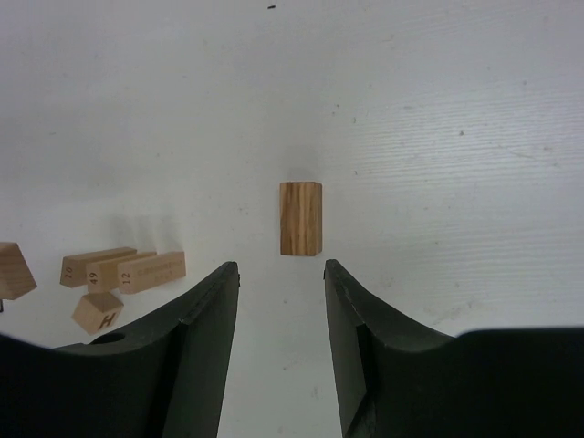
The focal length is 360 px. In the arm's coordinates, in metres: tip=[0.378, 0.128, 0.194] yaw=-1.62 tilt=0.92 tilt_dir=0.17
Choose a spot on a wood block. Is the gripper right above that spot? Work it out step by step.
Wood block: pixel (301, 198)
Spot straight below the gripper: (344, 245)
Error right in the image ≈ -0.029 m
Error up in the image ≈ 0.040 m
Image right, in the arm's axes = (cos(yaw), sin(yaw)) = (cos(-1.62), sin(-1.62)) = (-0.049, -0.999)
Image up, in the arm's axes = (-sin(yaw), cos(yaw)) = (0.999, -0.049)
Move = error right × image right + error up × image up = -0.029 × (-0.049, -0.999) + 0.040 × (0.999, -0.049) = (0.041, 0.027) m
Goal = tip + move = (0.378, 0.128) + (0.041, 0.027) = (0.419, 0.155) m
Distance to move = √(0.041² + 0.027²) = 0.049 m
Lined up (within 0.02 m)? 0.049 ≥ 0.02, so no
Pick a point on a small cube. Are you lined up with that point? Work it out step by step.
Small cube: pixel (98, 310)
Spot straight below the gripper: (344, 245)
Error right in the image ≈ -0.240 m
Error up in the image ≈ -0.063 m
Image right, in the arm's axes = (cos(yaw), sin(yaw)) = (cos(-1.62), sin(-1.62)) = (-0.049, -0.999)
Image up, in the arm's axes = (-sin(yaw), cos(yaw)) = (0.999, -0.049)
Move = error right × image right + error up × image up = -0.240 × (-0.049, -0.999) + (-0.063) × (0.999, -0.049) = (-0.051, 0.243) m
Goal = tip + move = (0.378, 0.128) + (-0.051, 0.243) = (0.327, 0.371) m
Distance to move = √((-0.051)² + 0.243²) = 0.248 m
Lined up (within 0.02 m)? 0.248 ≥ 0.02, so no
